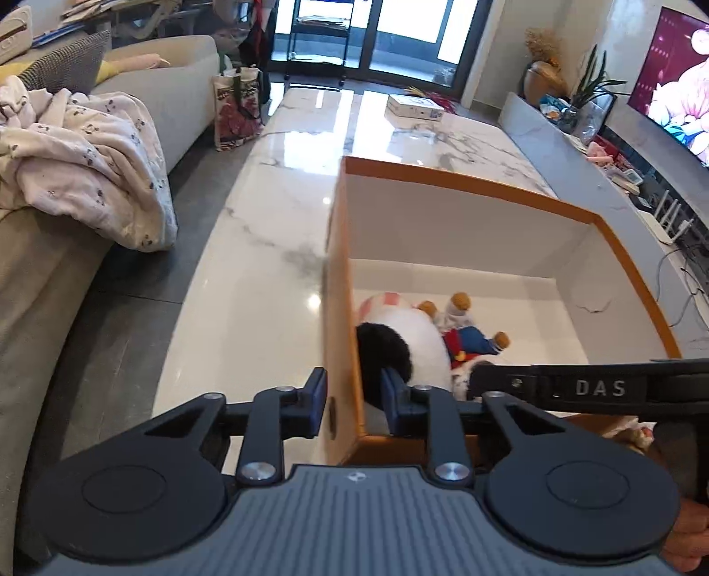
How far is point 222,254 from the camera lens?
320mm

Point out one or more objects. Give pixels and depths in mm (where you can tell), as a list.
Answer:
- blue-dressed plush [470, 337]
- small white carton [414, 107]: 654 mm
- white plush [412, 337]
- marble table [266, 248]: 336 mm
- TV bench [591, 181]: 1244 mm
- crumpled blanket [84, 164]

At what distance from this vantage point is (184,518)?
42 mm

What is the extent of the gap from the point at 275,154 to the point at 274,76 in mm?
2131

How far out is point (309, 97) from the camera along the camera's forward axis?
66.6 cm

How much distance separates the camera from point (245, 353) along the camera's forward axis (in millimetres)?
258

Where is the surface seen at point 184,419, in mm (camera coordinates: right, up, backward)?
(-48, -35, -80)

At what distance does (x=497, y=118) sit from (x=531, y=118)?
546mm

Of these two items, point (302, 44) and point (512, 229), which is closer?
point (512, 229)

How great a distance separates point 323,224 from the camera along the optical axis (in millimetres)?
374

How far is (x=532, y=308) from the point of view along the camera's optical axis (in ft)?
1.11

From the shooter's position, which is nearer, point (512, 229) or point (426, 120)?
point (512, 229)

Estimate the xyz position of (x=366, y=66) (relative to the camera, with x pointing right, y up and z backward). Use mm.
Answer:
(83, 1817, -2155)

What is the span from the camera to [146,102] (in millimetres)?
661

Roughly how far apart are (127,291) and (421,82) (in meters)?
2.60

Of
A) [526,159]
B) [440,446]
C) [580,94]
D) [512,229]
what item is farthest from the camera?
[580,94]

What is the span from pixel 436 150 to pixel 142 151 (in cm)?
60.6

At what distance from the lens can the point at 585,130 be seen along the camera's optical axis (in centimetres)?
142.9
